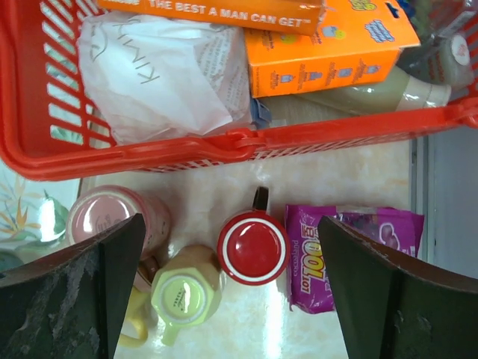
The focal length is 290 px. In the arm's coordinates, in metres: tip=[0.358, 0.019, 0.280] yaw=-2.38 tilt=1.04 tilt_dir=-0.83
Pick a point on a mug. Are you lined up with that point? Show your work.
Mug: at (252, 243)
Spot straight below the gripper: (228, 226)
Offset right in the image ≈ 0.027 m
Offset up in the image ≈ -0.019 m
Image right, in the arm's axes = (cos(yaw), sin(yaw)) = (cos(-2.38), sin(-2.38)) = (-0.724, -0.690)
Image up, in the arm's axes = (-sin(yaw), cos(yaw)) = (0.690, -0.724)
Move = offset right * image right + offset up * image up = 0.027 * (-0.724, -0.690) + (-0.019) * (0.690, -0.724) = (-0.033, -0.005) m
Target = tip + move = (0.358, 0.019) + (-0.033, -0.005) = (0.325, 0.014) m
Length of the move = sqrt((-0.033)^2 + (-0.005)^2) = 0.033 m
Lined up (within 0.02 m)? 0.033 >= 0.02, so no
